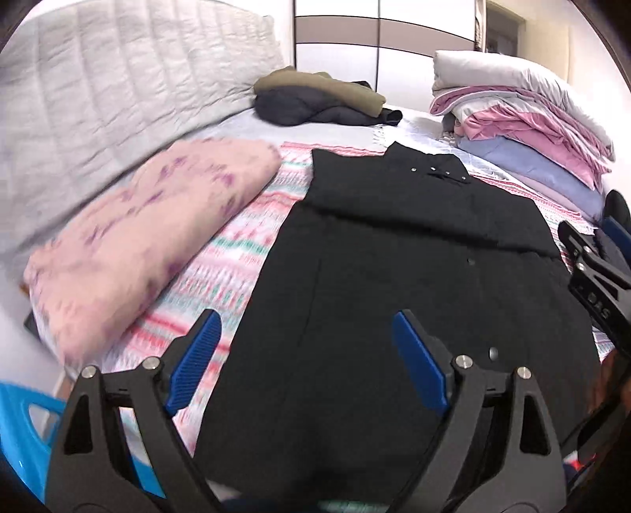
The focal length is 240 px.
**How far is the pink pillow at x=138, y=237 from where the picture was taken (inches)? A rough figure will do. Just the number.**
10

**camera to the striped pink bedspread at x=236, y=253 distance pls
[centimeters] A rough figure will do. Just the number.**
34

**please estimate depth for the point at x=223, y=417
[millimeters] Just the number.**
175

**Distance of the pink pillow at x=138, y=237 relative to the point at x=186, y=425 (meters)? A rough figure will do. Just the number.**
0.23

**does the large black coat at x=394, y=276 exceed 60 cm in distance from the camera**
no

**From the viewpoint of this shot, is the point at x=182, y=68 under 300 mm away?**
no

